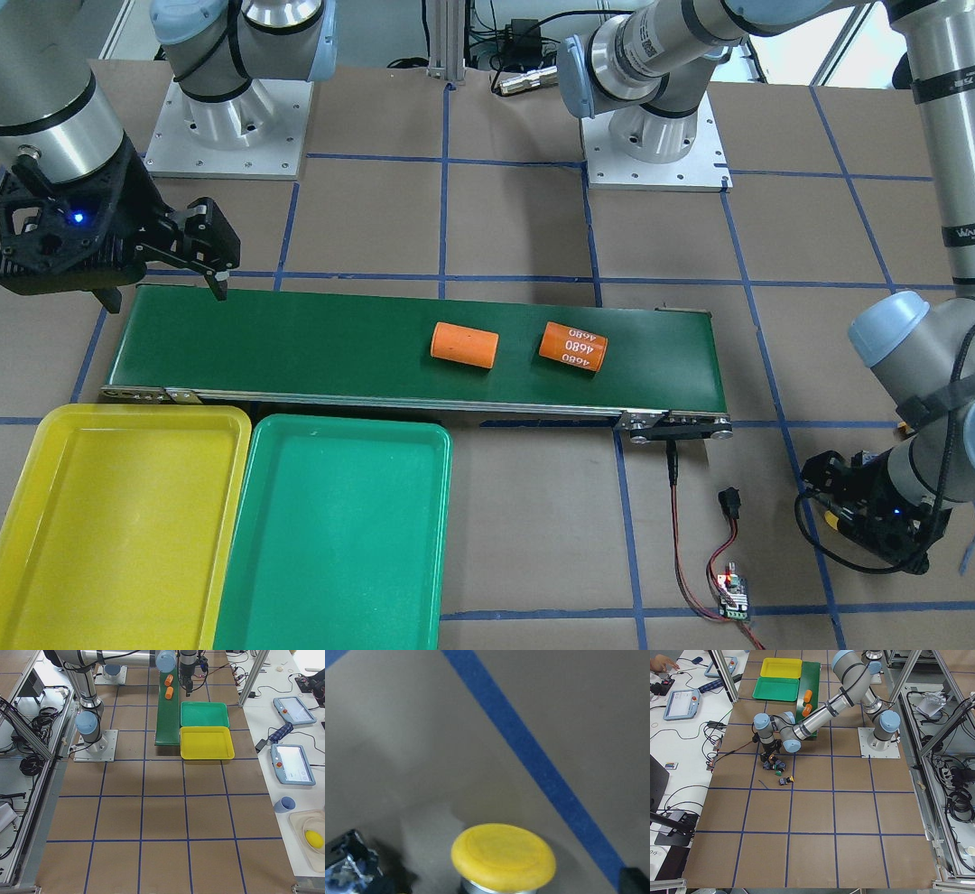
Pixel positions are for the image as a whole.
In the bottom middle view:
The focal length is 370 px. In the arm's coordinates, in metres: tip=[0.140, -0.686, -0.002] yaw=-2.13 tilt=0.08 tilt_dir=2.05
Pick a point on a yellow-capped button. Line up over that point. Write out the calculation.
Yellow-capped button: at (504, 856)
Spot straight below the gripper: (501, 878)
Gap right in the image ≈ 0.000 m
Gap up in the image ≈ 0.020 m
Image right, in the arm's axes = (cos(yaw), sin(yaw)) = (cos(-2.13), sin(-2.13)) = (-0.531, -0.848)
Image up, in the arm's axes = (-sin(yaw), cos(yaw)) = (0.848, -0.531)
Move = gap right × image right + gap up × image up = 0.000 × (-0.531, -0.848) + 0.020 × (0.848, -0.531) = (0.017, -0.011) m
Target = tip + move = (0.140, -0.686) + (0.017, -0.011) = (0.157, -0.697) m
Distance to move = √(0.017² + (-0.011)²) = 0.02025 m
Lined up before the move (within 0.02 m)? 0.02025 ≥ 0.02, so no
